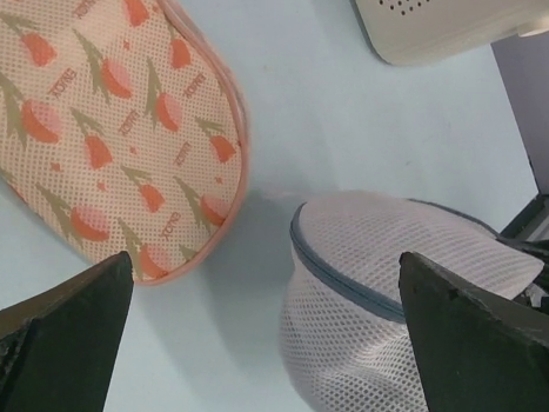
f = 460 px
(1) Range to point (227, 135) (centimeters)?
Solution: Estimated at 37.9 centimeters.
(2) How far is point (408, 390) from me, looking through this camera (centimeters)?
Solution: Looks like 28.2 centimeters.
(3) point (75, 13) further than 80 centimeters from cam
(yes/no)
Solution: No
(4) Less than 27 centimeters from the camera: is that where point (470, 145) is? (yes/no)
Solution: No
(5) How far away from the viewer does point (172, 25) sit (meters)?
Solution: Point (172, 25) sits about 0.346 meters away.
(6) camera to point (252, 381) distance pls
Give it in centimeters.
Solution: 40.0 centimeters from the camera.
